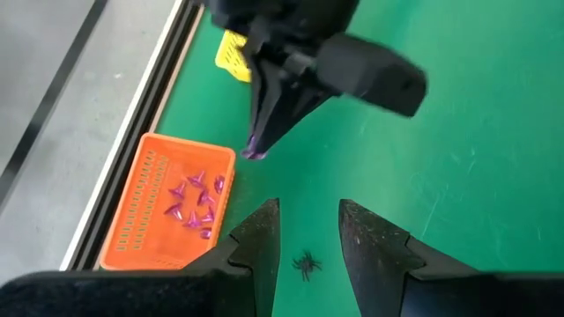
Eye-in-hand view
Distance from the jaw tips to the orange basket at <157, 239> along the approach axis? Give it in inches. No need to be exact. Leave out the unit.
8
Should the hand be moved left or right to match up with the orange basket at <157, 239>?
left
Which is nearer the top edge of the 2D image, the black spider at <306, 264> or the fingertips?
the fingertips
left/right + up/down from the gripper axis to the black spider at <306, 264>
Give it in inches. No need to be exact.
1 right, 7 down
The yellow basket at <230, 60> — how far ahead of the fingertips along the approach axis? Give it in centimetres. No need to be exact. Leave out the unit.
29
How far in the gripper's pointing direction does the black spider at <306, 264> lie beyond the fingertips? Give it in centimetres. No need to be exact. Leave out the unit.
18
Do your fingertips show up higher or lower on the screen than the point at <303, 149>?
lower
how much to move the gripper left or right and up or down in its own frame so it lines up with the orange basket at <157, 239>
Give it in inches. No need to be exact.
7 left, 6 down
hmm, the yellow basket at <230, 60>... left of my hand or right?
left
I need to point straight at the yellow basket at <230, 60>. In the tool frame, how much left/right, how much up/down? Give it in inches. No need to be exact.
3 left, 2 up
